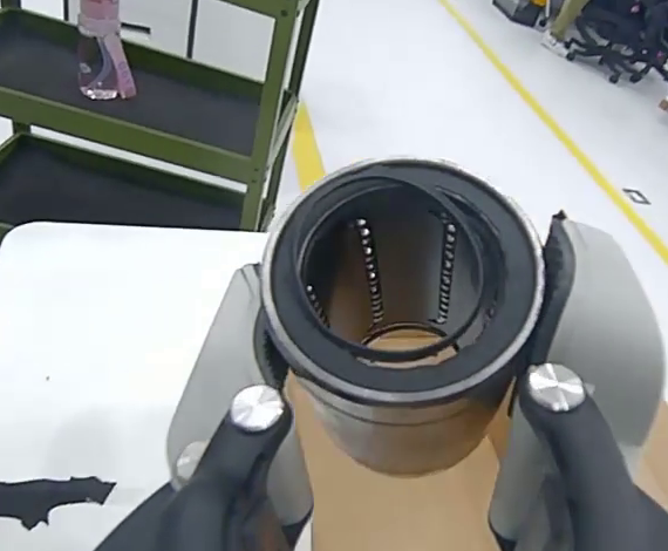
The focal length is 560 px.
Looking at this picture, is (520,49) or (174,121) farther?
(520,49)

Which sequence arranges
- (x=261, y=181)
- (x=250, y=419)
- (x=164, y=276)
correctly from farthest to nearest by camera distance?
(x=261, y=181) → (x=164, y=276) → (x=250, y=419)

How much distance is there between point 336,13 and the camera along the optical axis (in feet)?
9.75

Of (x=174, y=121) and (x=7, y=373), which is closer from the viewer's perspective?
(x=7, y=373)

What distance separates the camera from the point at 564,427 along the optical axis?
0.264ft

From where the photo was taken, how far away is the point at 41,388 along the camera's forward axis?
499mm

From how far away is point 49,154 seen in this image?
1396 mm

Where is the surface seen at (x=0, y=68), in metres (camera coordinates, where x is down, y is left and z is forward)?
(-0.385, 0.616, 1.124)

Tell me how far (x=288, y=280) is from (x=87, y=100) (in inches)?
46.13

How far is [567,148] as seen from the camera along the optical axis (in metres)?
2.44

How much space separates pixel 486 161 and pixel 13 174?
61.64 inches

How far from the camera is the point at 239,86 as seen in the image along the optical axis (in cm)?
126.9

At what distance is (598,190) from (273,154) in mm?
1664

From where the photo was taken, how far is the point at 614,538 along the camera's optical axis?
65 mm

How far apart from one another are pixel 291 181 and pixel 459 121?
963 millimetres

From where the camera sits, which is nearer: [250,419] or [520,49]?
[250,419]

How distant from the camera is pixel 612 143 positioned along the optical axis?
2620mm

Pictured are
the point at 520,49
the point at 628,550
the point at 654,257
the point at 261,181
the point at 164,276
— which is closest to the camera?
the point at 628,550

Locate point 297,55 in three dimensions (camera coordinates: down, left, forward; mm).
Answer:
(-501, 86, 1297)

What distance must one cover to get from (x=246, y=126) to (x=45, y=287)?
0.70 metres

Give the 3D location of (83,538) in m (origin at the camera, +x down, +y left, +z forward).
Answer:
(0.162, 0.153, 0.372)

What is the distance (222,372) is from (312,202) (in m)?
0.04

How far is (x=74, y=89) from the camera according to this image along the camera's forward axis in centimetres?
114.4
